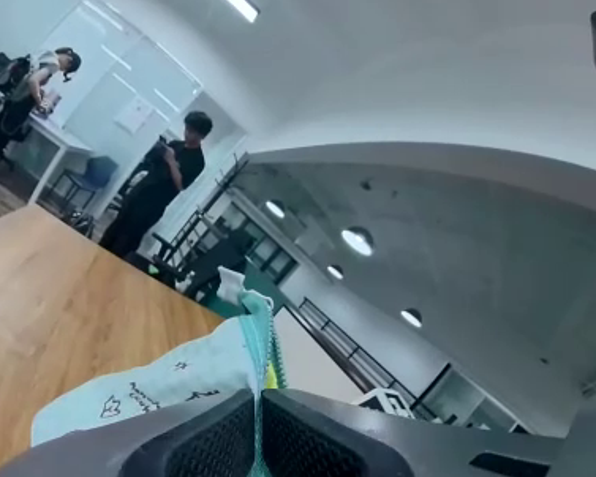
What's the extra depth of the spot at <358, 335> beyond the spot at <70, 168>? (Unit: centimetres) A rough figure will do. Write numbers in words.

Four hundred sixty-seven centimetres.

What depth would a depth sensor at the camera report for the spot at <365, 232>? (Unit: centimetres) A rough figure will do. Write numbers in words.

Three hundred fifty-six centimetres.

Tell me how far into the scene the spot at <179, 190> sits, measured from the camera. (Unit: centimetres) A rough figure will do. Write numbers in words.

One hundred eighty-six centimetres.

